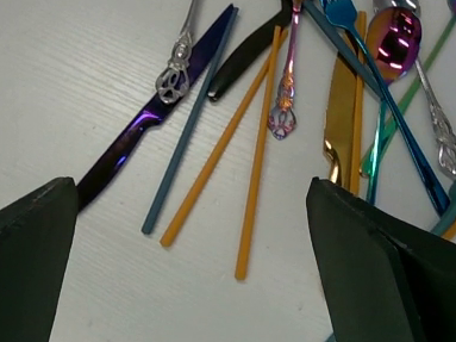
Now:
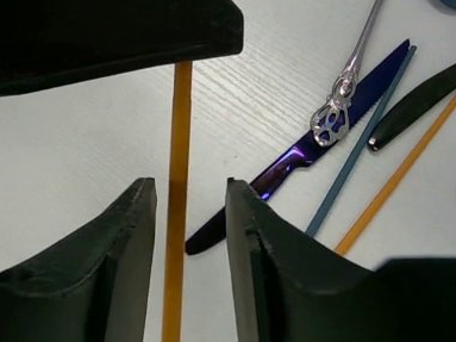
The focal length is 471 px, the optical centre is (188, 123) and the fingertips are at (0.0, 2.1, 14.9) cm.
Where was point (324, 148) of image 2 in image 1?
[170, 105]
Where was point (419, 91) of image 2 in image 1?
[245, 45]
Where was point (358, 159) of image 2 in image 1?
[201, 110]
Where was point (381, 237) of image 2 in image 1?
[228, 174]
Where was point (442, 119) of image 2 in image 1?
[267, 66]
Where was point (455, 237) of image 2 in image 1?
[290, 162]
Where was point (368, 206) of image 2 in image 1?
[213, 150]
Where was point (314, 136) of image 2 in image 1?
[160, 96]
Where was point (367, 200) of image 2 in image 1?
[212, 145]
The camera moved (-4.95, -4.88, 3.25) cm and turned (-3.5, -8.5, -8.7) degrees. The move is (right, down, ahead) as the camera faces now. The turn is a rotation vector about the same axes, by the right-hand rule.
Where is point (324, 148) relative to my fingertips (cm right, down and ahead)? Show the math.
In image 1: (170, 105)
Lens distortion: small
Corrected for the turn = (170, 105) rotated by (3.5, 8.5, 8.7) degrees = (245, 79)
Parallax in x = 245 − 324 = -79 px
Pixels from centre = 245 − 188 = 57 px
Depth = (focal length × move right − pixels from centre × move ahead) / parallax = (471 × (-4.95) − 57 × 3.25) / (-79) = (-2331.45 − 185.25) / (-79) = -2516.7 / (-79) = 31.9 cm
Right of the camera = (x − centre x) × depth / focal length = (324 − 188) × 31.9 / 471 = 9.2 cm
Down from the camera = (y − centre y) × depth / focal length = (148 − 123) × 31.9 / 471 = 1.7 cm
From the fingertips = (right, down, depth) − fingertips = (9.2, 1.7, 31.9) − (0.0, 2.1, 14.9) = (9.2, -0.4, 17.0) cm
Is that point where the fingertips would close? no
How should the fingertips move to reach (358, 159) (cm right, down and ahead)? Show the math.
In image 1: (201, 110)
Lens distortion: small
Corrected for the turn = (201, 110) rotated by (3.5, 8.5, 8.7) degrees = (276, 88)
Parallax in x = 276 − 358 = -82 px
Pixels from centre = 276 − 188 = 88 px
Depth = (focal length × move right − pixels from centre × move ahead) / parallax = (471 × (-4.95) − 88 × 3.25) / (-82) = (-2331.45 − 286) / (-82) = -2617.45 / (-82) = 31.9 cm
Right of the camera = (x − centre x) × depth / focal length = (358 − 188) × 31.9 / 471 = 11.5 cm
Down from the camera = (y − centre y) × depth / focal length = (159 − 123) × 31.9 / 471 = 2.4 cm
From the fingertips = (right, down, depth) − fingertips = (11.5, 2.4, 31.9) − (0.0, 2.1, 14.9) = (11.5, 0.3, 17.0) cm
Is that point where the fingertips would close? no
